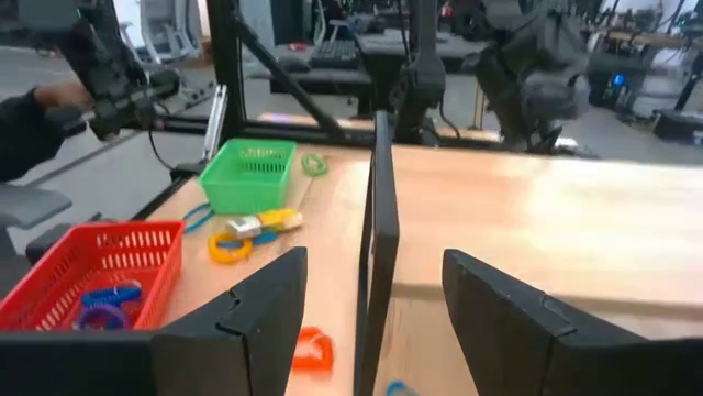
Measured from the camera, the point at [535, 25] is 40.3 centimeters away.
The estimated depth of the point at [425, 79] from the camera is 63.8 centimeters.
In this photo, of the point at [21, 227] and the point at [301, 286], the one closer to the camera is the point at [301, 286].
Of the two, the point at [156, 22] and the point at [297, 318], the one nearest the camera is the point at [297, 318].
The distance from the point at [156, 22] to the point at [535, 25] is 375.5 centimeters.
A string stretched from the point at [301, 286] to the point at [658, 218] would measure 28.7 centimeters.
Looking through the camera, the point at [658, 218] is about 25.5 centimeters away.
